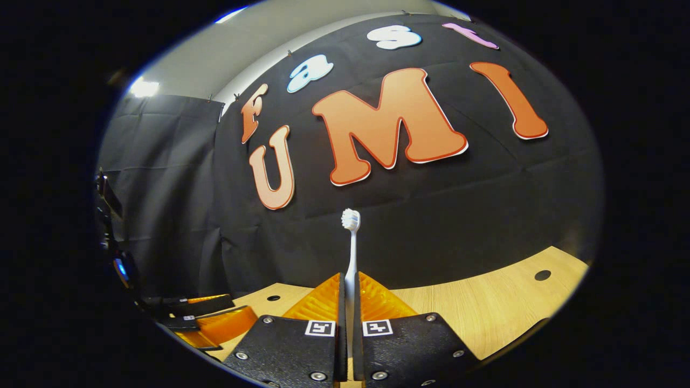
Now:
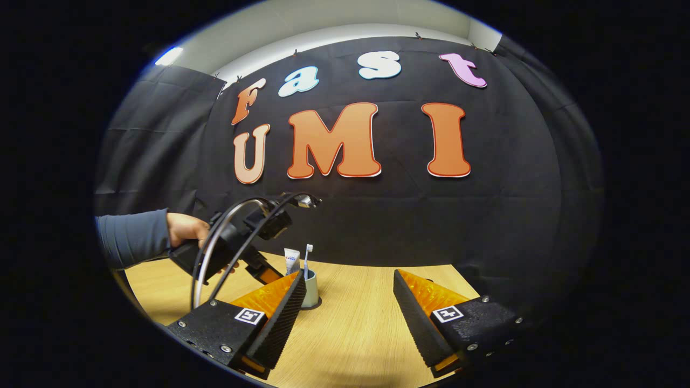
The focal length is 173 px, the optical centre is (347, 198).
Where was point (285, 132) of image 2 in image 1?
[312, 128]
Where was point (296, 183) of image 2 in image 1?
[348, 191]
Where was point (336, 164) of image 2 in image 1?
[401, 148]
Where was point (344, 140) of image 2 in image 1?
[402, 115]
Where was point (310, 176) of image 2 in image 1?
[367, 176]
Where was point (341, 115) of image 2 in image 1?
[383, 87]
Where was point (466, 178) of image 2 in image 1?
[548, 137]
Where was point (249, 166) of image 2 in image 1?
[275, 185]
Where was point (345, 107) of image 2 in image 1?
[384, 78]
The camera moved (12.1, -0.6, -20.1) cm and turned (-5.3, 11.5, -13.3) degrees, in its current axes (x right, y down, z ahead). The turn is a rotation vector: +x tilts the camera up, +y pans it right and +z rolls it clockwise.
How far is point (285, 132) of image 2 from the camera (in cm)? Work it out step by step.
Same point in image 1: (312, 128)
Lens distortion: too large to triangulate
Estimated depth ≈ 62.9 cm
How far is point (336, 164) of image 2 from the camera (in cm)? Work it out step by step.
Same point in image 1: (401, 148)
Lens distortion: too large to triangulate
Estimated depth ≈ 57.9 cm
